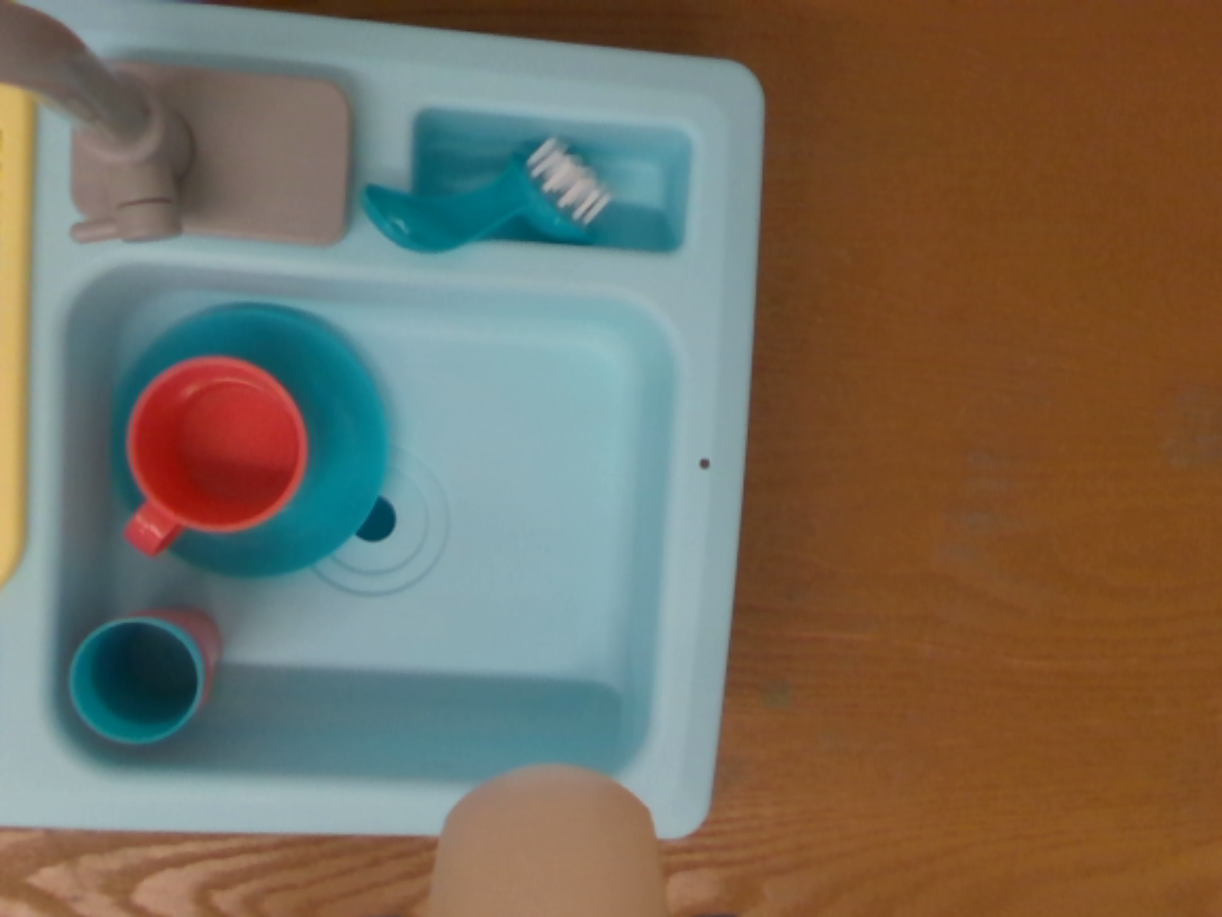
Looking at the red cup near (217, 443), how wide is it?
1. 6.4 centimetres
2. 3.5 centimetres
1
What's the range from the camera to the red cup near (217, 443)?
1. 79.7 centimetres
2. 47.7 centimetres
2
